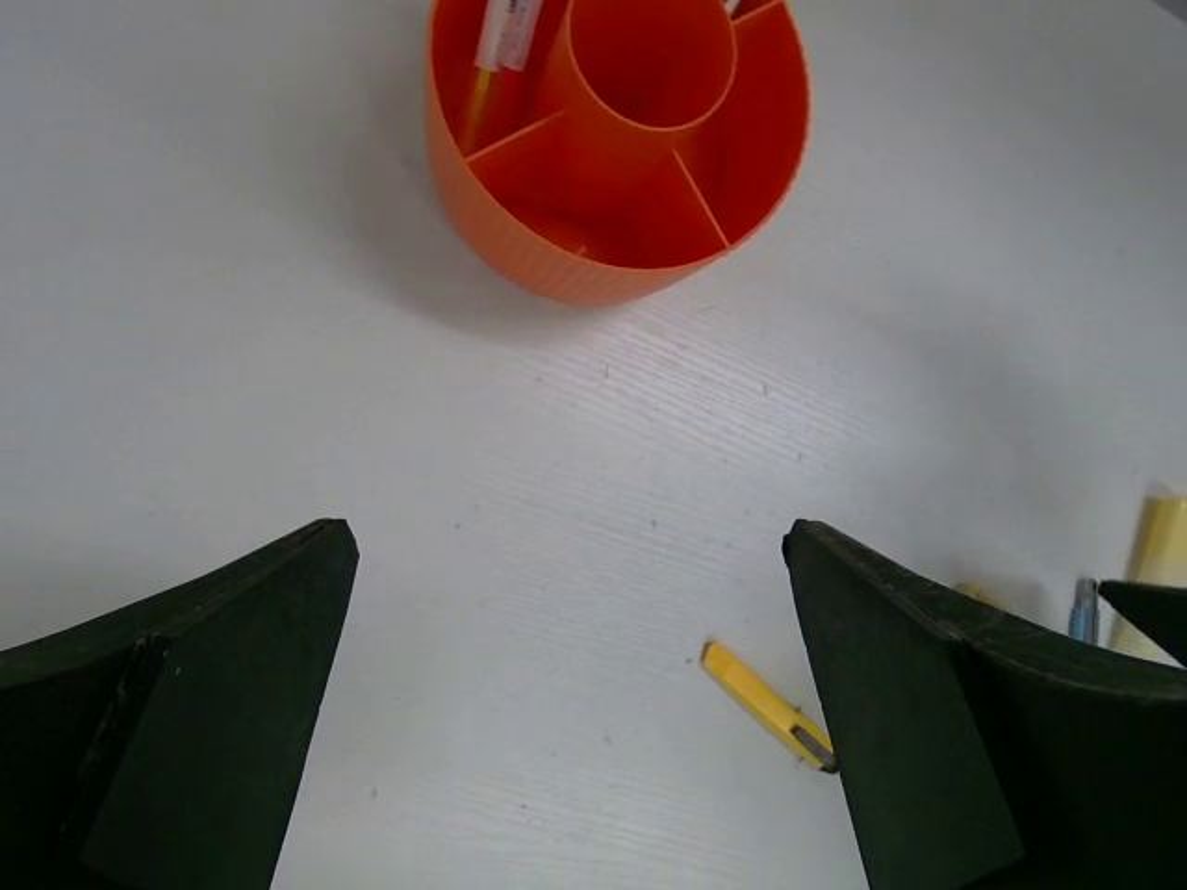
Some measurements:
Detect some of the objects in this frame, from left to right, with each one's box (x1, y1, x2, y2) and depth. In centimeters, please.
orange pen holder: [427, 0, 809, 304]; 25.3 cm
pen: [462, 0, 514, 154]; 27.4 cm
yellow utility knife: [701, 642, 838, 773]; 37.5 cm

